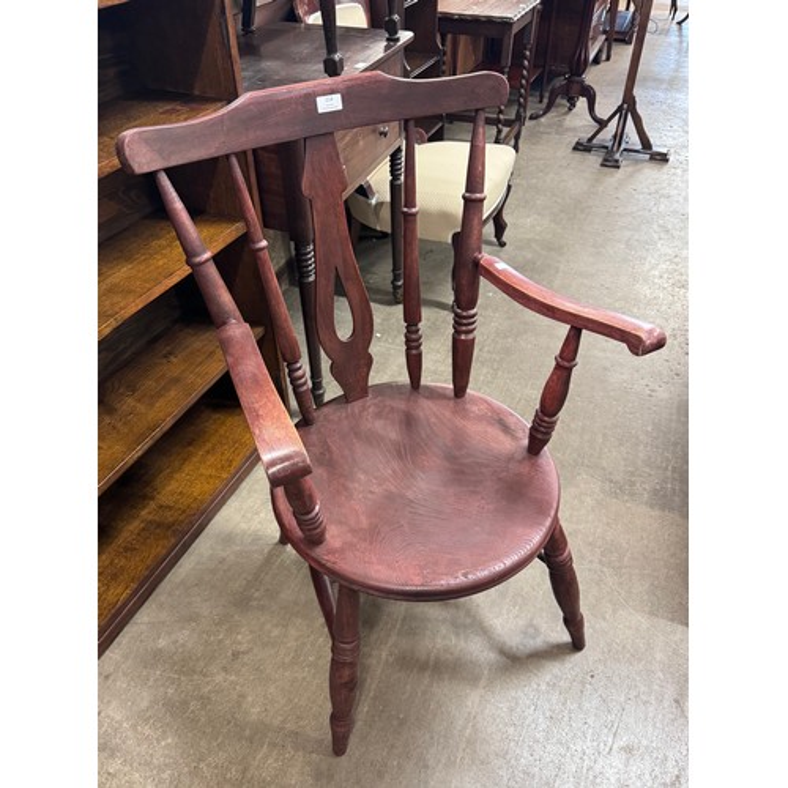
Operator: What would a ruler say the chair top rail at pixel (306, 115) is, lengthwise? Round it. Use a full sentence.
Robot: The longest side of the chair top rail at pixel (306, 115) is approximately 0.5 m.
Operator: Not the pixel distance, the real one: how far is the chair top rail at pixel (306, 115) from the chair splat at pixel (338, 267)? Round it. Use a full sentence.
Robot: The segment joining the chair top rail at pixel (306, 115) and the chair splat at pixel (338, 267) has a length of 0.2 m.
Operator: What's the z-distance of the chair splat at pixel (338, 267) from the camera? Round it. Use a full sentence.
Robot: The chair splat at pixel (338, 267) lies at roughly 1.4 m from the camera.
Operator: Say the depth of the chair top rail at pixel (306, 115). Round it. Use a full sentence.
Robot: Relative to the camera, the chair top rail at pixel (306, 115) sits at a depth of 1.3 m.
